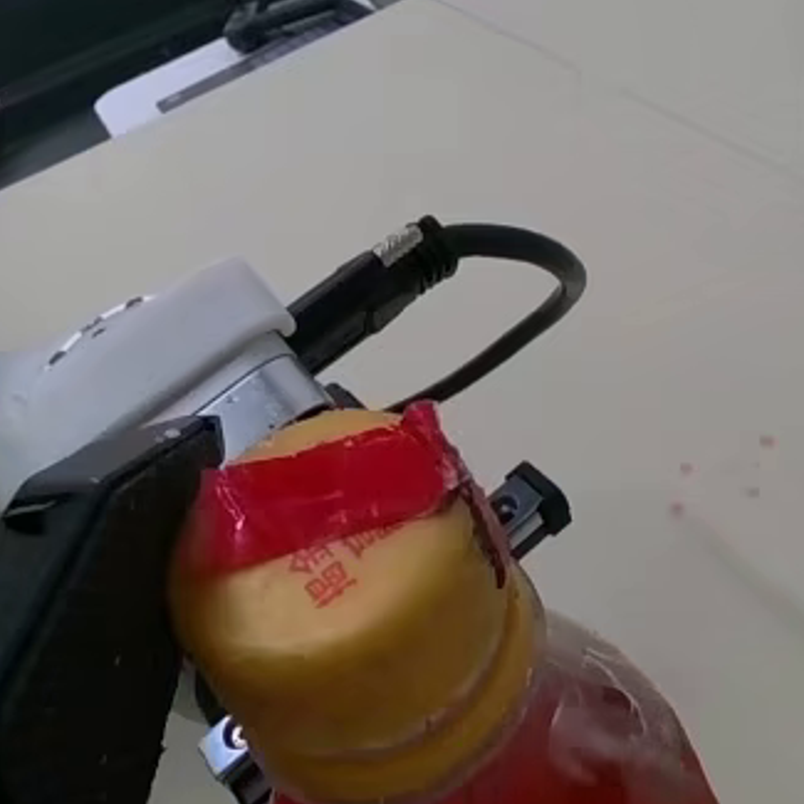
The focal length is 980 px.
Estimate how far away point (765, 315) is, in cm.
36.9
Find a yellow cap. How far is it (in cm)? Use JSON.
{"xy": [372, 659], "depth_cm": 7.9}
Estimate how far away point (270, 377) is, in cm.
14.4
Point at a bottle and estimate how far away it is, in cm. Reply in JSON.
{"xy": [488, 782], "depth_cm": 9.4}
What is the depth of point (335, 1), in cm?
108.5
